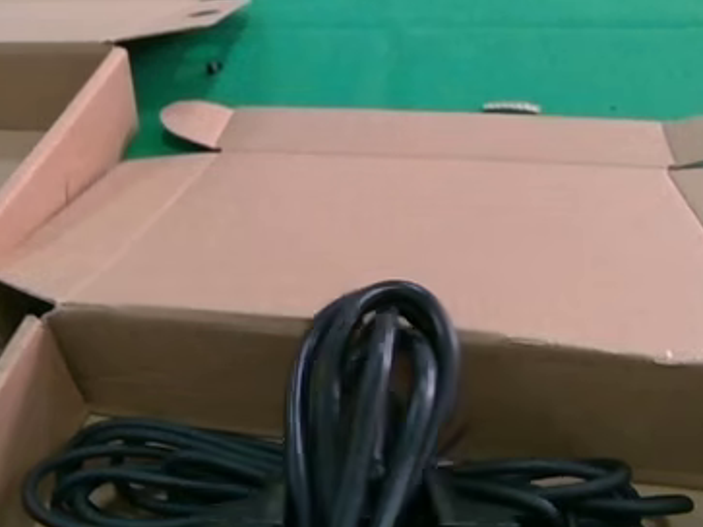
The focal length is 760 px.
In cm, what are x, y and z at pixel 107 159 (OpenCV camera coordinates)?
(-12.9, -5.5, 39.3)

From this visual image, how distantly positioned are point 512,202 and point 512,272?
7.1cm

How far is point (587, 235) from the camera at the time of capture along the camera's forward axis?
12.23 inches

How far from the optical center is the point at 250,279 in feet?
0.908

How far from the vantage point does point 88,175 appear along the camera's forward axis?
370 mm

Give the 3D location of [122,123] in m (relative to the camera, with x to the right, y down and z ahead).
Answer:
(-0.127, -0.078, 0.410)

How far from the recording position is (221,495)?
246 millimetres

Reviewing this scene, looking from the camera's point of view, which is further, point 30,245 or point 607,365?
point 30,245

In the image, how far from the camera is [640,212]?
331 mm

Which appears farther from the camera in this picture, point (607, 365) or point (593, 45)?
point (593, 45)

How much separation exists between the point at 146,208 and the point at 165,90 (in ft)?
0.516

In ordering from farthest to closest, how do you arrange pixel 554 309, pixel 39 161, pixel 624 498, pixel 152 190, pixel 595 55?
pixel 595 55
pixel 152 190
pixel 39 161
pixel 554 309
pixel 624 498

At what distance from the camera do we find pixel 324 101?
1.478 ft

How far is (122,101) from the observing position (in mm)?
407

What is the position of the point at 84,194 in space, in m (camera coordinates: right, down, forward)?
(-0.127, -0.033, 0.353)

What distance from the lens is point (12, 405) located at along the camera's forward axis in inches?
9.48

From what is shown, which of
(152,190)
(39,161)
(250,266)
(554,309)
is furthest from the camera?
(152,190)

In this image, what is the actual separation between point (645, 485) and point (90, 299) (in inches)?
7.79

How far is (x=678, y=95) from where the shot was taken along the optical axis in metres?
0.437

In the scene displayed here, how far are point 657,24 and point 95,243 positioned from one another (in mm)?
394

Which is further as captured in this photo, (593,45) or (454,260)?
(593,45)

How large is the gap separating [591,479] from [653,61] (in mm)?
323

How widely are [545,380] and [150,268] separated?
147mm
